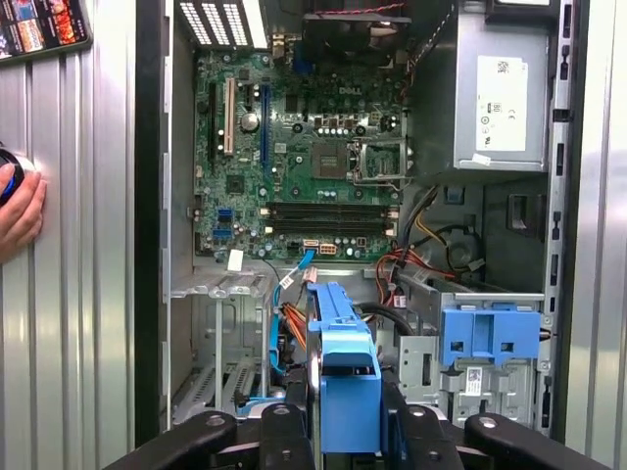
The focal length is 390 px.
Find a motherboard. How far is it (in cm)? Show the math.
Location: (301, 146)
Edge pixels: (195, 150), (407, 153)
Size in the image = sqrt((407 - 195)^2 + (153 - 150)^2) = 212 px
Physical size: about 24.6 cm
Distance = focal length * physical size / size in the image = 390 * 24.6 / 212 = 45.3 cm
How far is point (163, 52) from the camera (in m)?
0.301
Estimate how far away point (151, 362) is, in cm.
30.8
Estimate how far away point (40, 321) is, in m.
0.476
